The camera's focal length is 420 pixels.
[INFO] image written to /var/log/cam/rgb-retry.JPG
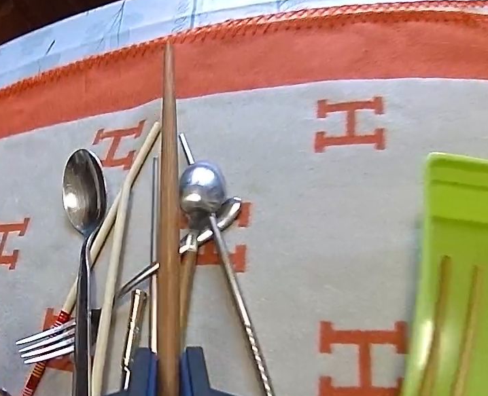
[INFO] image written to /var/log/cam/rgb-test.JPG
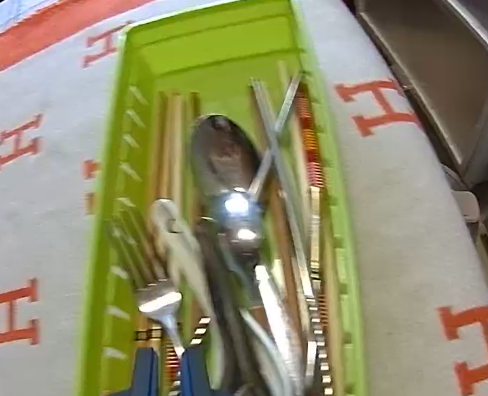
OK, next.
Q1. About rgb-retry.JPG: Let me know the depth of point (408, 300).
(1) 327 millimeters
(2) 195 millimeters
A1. (2)

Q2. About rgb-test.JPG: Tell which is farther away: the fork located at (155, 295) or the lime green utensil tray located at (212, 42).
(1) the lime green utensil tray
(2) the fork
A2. (1)

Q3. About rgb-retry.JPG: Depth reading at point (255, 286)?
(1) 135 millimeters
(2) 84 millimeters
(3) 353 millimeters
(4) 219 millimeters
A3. (4)

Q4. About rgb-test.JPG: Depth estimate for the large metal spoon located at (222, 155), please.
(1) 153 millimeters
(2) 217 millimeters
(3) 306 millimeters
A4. (2)

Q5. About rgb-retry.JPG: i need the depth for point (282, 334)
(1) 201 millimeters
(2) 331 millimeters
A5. (1)

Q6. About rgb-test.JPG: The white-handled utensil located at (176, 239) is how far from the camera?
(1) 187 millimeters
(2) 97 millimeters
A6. (1)

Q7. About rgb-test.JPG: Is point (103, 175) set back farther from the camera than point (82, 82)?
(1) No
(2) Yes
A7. (1)

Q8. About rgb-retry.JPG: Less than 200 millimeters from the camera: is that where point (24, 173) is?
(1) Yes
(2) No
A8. (2)

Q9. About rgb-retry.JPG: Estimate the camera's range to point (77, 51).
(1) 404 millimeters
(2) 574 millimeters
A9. (1)

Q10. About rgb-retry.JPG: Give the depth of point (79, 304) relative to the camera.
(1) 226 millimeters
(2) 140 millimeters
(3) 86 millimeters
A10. (1)

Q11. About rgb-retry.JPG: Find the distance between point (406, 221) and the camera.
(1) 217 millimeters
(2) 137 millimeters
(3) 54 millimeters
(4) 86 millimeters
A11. (1)

